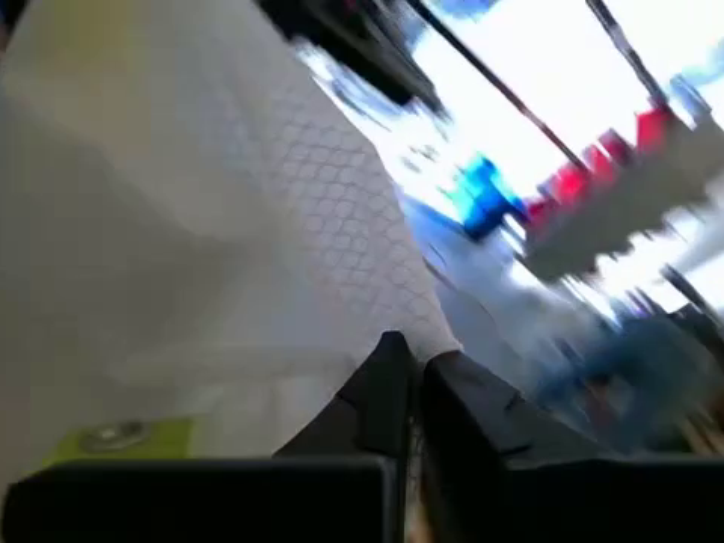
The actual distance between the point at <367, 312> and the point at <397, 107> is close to 1.189 meters.
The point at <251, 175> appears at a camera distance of 0.113 meters.
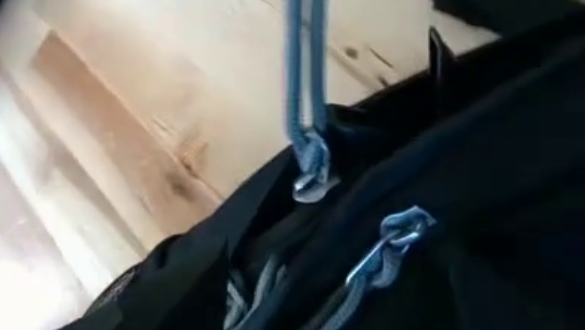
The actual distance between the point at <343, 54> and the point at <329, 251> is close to 0.107 meters.
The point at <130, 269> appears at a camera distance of 0.247 meters.
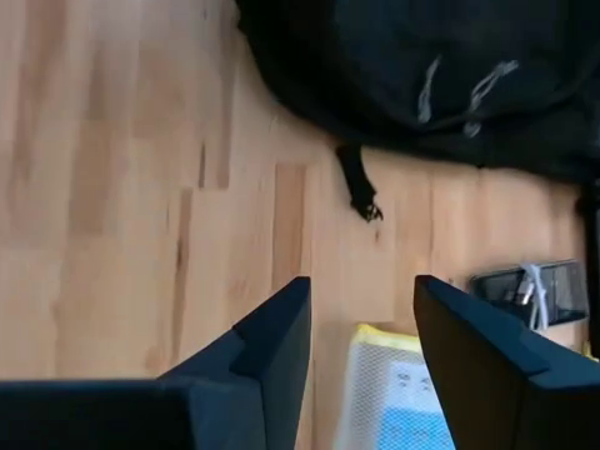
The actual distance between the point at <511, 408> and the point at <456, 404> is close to 0.022 meters.
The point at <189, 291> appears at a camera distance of 0.375 meters.
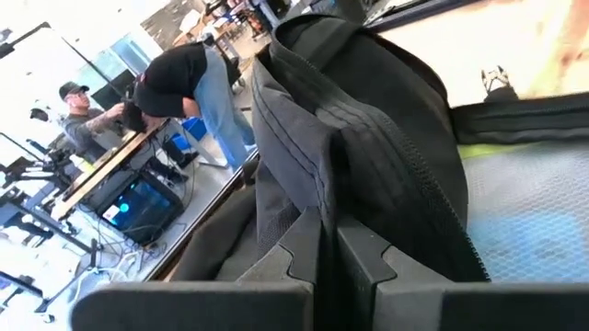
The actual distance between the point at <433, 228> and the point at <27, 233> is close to 3.631 meters.
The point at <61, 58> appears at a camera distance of 2.947 meters.
